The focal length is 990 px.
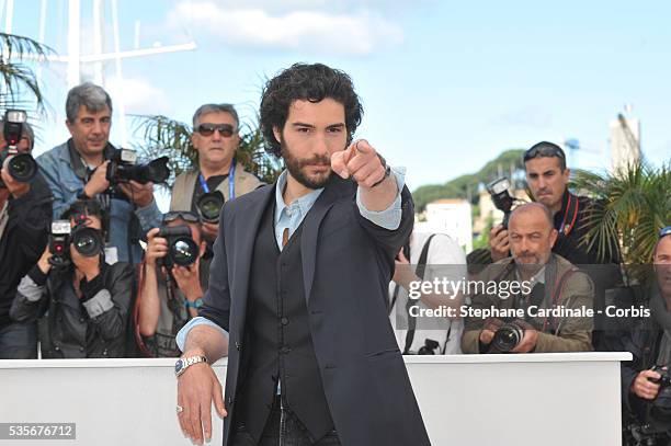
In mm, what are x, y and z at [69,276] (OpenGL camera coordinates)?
(-1226, -248, -4547)

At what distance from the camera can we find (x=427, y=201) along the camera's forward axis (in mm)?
62125

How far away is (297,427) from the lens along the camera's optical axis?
2092 millimetres

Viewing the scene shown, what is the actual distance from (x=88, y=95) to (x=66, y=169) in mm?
398

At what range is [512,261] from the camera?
4.27 metres

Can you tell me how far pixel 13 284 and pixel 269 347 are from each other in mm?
2924

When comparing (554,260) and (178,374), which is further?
(554,260)

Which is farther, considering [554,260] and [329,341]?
[554,260]

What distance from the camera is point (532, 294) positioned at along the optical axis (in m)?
4.06

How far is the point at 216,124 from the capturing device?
507cm

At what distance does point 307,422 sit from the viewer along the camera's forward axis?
2.08 meters

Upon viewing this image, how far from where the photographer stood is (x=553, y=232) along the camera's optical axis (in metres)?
4.44

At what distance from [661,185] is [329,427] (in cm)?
333

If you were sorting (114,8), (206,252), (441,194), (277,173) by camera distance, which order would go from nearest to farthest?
(206,252) < (277,173) < (114,8) < (441,194)

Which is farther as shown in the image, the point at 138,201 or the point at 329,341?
the point at 138,201

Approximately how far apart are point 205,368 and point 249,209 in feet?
1.31

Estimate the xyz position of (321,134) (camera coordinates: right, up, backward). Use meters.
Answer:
(-0.03, 0.19, -2.15)

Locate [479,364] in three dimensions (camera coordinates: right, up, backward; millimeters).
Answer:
(490, -481, -3352)

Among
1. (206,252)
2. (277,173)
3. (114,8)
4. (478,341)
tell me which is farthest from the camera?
(114,8)

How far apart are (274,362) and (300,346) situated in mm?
70

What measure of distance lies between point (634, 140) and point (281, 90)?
8047 millimetres

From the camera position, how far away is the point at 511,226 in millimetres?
4473

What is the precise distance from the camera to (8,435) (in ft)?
11.4
